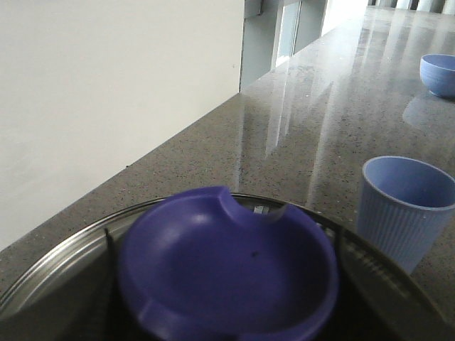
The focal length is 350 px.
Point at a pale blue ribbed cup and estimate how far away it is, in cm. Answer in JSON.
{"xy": [407, 205], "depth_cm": 28.1}
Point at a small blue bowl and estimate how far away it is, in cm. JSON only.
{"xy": [436, 67], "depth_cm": 75.2}
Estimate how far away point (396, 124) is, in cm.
66.2
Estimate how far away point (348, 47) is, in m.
1.158
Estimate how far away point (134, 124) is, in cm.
47.9
